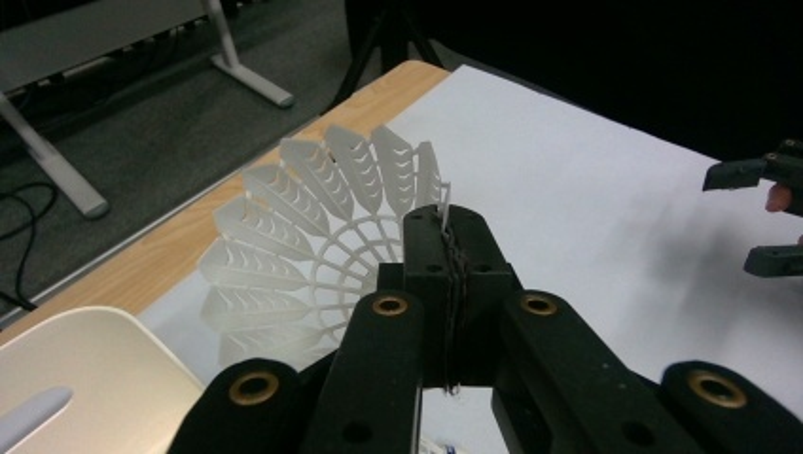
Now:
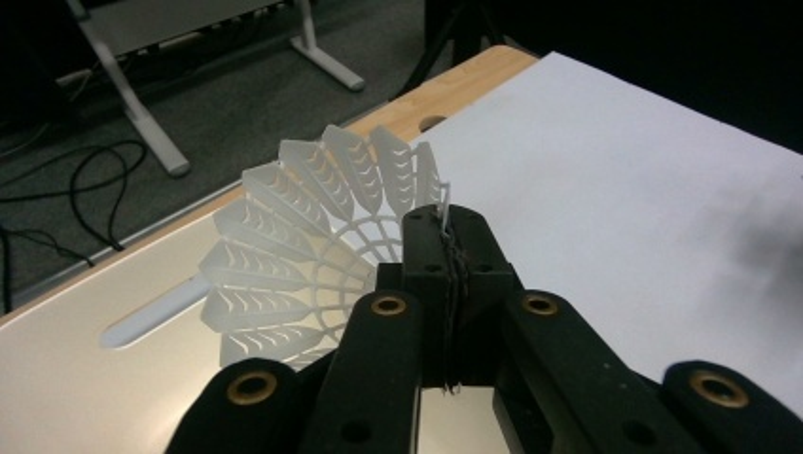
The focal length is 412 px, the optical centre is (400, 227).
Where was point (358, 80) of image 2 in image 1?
[287, 95]
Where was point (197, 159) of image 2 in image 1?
[117, 197]
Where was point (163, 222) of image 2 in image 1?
[82, 270]
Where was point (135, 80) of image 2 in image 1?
[37, 115]
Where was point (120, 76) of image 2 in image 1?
[14, 114]
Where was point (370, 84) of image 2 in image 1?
[299, 98]
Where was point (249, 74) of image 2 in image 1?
[168, 98]
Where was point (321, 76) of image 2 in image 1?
[247, 94]
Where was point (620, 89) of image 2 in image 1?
[532, 99]
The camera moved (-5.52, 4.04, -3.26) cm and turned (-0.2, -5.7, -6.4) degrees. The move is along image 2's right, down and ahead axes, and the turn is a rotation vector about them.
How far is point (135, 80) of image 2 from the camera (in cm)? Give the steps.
Match in image 1: (37, 115)
Lens distortion: small
With the camera's turn undone = (37, 115) rotated by (0.2, 5.7, 6.4) degrees = (117, 87)
Disparity in x = 117 - 135 = -18 px
Pixels from centre = 117 - 400 = -283 px
Depth = (focal length * move right - pixels from centre * move ahead) / disparity = (412 * (-5.52) - (-283) * (-3.26)) / (-18) = (-2274.24 - 922.58) / (-18) = -3196.82 / (-18) = 177.6 cm
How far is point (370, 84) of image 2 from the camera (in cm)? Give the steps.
Match in image 1: (299, 98)
Lens distortion: small
With the camera's turn undone = (299, 98) rotated by (0.2, 5.7, 6.4) degrees = (356, 91)
Disparity in x = 356 - 370 = -14 px
Pixels from centre = 356 - 400 = -44 px
Depth = (focal length * move right - pixels from centre * move ahead) / disparity = (412 * (-5.52) - (-44) * (-3.26)) / (-14) = (-2274.24 - 143.44) / (-14) = -2417.68 / (-14) = 172.7 cm
